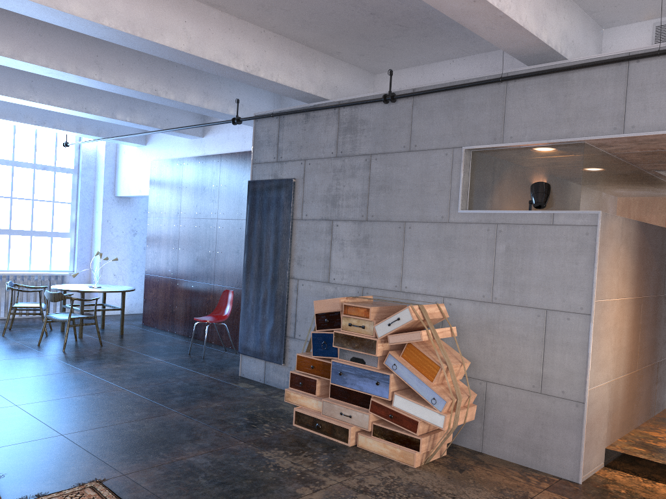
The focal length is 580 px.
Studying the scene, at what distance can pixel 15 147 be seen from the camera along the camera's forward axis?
1106cm

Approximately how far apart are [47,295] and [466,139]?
6550 millimetres

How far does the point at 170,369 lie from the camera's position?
753cm

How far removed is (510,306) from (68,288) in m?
7.44

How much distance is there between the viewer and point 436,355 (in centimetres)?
476

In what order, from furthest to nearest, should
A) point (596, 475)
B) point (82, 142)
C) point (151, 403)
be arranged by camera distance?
point (82, 142) → point (151, 403) → point (596, 475)

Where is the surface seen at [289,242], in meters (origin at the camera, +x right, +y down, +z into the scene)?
(-0.81, -0.24, 6.80)

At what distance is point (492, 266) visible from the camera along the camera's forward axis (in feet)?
16.6

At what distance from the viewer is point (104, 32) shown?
4.97m

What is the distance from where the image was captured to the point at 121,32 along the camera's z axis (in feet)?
16.2

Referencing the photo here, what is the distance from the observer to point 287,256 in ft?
22.3

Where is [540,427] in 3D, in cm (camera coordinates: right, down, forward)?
(151, 137, 474)

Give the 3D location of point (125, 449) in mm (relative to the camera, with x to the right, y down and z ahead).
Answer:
(-1874, 1518, 4650)

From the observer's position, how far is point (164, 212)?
1066 cm

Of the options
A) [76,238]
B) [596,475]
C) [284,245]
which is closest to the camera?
[596,475]

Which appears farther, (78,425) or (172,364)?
(172,364)

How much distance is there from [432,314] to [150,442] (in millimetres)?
2606

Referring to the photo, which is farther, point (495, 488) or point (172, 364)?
point (172, 364)

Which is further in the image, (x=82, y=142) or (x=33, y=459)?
(x=82, y=142)

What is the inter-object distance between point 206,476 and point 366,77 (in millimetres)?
5085

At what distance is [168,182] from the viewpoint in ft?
34.7

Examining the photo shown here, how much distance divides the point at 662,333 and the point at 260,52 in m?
5.16

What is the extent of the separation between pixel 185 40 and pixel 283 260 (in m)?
2.63
